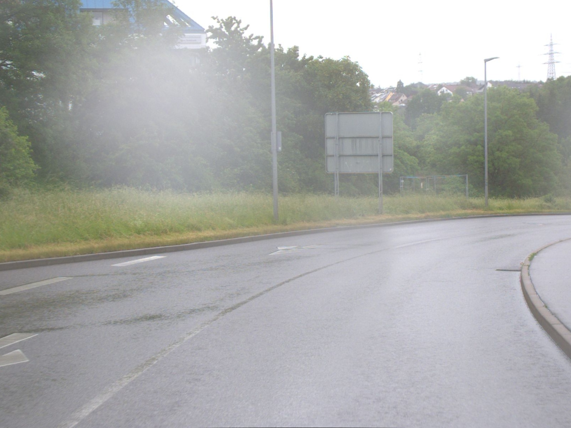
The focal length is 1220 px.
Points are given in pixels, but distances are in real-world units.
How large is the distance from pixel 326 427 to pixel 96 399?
183 centimetres

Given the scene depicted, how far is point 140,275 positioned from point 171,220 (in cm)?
1044

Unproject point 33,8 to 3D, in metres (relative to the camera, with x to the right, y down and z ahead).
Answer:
(-10.14, -8.21, 49.21)

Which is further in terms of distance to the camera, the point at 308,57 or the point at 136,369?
the point at 308,57

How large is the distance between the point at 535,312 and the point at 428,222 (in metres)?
34.8

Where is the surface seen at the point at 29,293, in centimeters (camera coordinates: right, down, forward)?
(-353, 109, 1692)

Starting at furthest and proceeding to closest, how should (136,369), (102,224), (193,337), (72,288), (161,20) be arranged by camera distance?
1. (161,20)
2. (102,224)
3. (72,288)
4. (193,337)
5. (136,369)

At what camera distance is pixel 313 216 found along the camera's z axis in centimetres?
4187

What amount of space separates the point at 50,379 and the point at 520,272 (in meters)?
15.8

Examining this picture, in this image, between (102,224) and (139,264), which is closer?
(139,264)

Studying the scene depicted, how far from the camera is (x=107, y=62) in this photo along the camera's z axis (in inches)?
2169

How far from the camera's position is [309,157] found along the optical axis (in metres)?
75.1

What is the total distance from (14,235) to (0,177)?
14.5 meters

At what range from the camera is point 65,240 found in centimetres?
2472

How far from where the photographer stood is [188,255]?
1017 inches

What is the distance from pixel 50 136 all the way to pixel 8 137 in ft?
44.2

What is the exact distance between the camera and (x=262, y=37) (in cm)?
7273

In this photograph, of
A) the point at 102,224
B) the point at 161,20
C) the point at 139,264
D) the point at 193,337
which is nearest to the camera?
the point at 193,337

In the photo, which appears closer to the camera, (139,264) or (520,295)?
(520,295)

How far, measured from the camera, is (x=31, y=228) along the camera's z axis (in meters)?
24.7

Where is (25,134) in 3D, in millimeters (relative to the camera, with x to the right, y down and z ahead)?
(-9351, -2830, 44105)

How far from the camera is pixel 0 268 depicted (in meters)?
20.3

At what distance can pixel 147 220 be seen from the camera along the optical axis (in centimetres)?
2935
